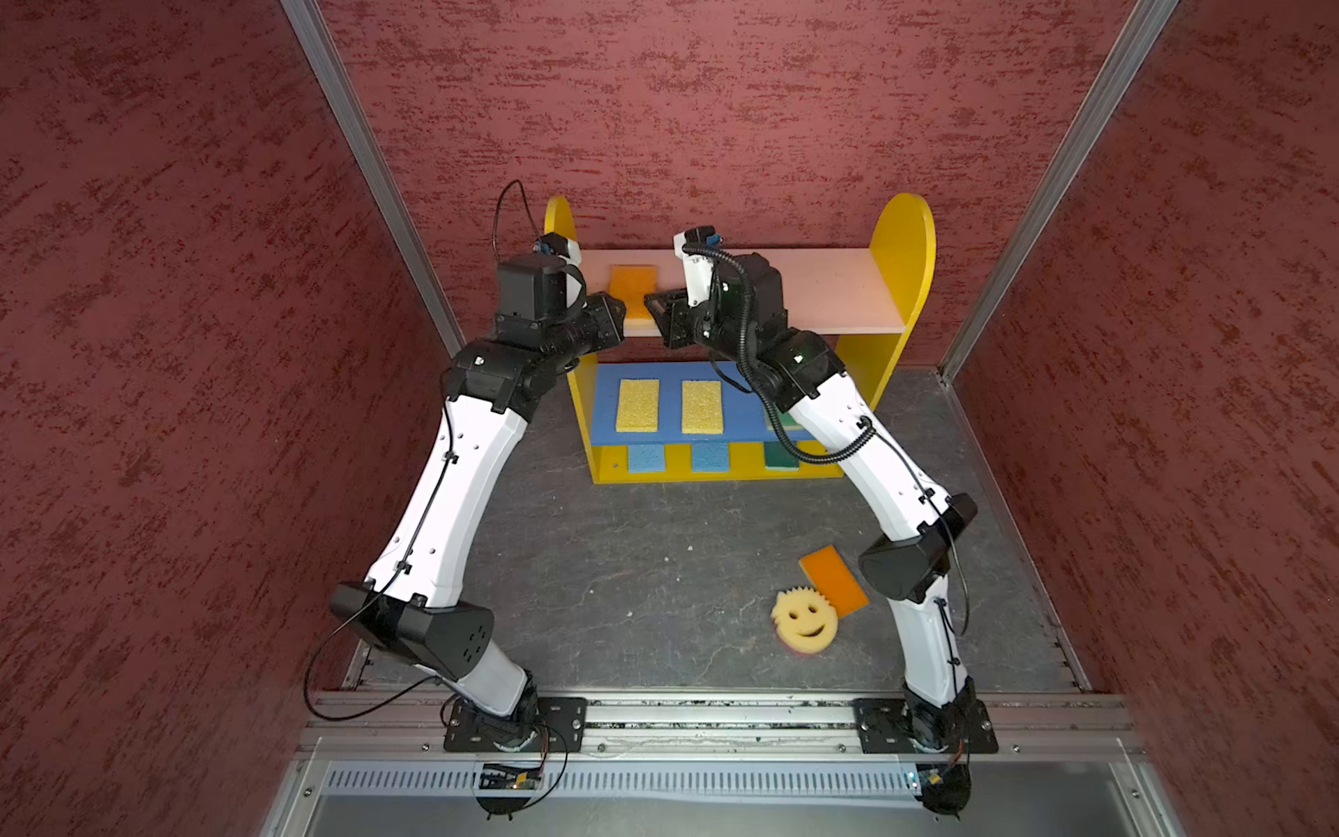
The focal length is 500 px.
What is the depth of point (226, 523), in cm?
61.0
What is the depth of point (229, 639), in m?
0.62
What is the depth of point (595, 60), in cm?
76.7
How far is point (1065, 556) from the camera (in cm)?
89.4
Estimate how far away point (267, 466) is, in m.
0.68
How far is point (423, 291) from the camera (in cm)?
107.3
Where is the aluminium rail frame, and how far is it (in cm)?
(1065, 765), 76.7 cm
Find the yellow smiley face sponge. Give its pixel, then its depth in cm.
(803, 619), 82.4 cm
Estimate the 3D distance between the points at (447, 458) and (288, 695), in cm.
58.1
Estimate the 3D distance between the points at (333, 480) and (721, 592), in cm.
65.9
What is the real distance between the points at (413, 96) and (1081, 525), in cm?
132.0
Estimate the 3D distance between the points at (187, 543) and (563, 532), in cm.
51.7
